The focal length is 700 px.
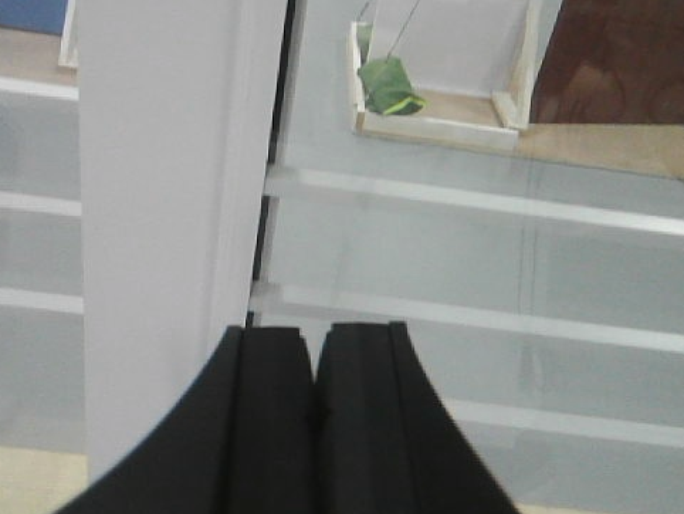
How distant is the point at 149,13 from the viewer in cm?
26.8

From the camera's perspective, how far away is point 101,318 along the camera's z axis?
34.8 cm

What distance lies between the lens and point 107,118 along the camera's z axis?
29.1cm

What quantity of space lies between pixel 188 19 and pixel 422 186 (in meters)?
0.14

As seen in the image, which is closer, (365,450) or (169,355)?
(365,450)

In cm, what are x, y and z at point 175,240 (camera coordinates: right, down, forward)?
(-7.8, -0.7, 32.5)

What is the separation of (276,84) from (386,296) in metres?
0.13

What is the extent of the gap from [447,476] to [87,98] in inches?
9.91

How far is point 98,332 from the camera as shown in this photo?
35.3 centimetres

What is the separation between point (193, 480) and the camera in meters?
0.08

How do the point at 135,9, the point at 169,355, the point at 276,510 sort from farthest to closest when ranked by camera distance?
the point at 169,355 > the point at 135,9 > the point at 276,510

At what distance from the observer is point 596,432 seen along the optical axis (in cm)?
38.1

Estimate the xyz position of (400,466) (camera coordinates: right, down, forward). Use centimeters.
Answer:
(0.7, 2.4, 8.5)

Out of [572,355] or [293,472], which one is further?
[572,355]

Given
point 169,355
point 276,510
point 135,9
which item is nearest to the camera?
point 276,510

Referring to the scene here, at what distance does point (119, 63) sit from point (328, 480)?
0.24 metres

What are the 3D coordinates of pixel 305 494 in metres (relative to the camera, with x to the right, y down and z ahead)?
(-0.004, 0.027, 0.082)

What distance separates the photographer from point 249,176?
30.8cm

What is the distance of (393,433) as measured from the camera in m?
0.09

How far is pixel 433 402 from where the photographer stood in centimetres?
9.8

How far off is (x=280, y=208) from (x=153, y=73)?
0.09m

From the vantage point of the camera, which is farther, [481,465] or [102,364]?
[102,364]
